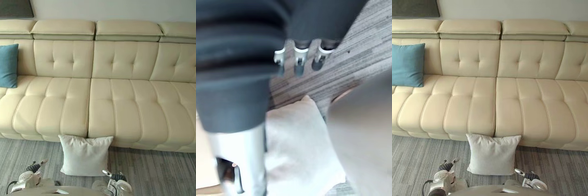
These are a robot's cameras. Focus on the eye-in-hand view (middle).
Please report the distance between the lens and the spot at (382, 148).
5.3 in from the camera.
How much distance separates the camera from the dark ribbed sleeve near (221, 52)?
The depth is 1.9 in.
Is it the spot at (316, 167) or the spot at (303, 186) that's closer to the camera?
Closer: the spot at (303, 186)
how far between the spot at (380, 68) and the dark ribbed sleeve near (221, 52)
My estimate is 22.3 in.
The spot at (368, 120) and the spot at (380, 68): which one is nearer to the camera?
The spot at (368, 120), I think.
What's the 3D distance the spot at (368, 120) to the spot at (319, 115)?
About 15.0 in, straight-line.
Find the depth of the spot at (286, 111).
I'd estimate 15.8 in.
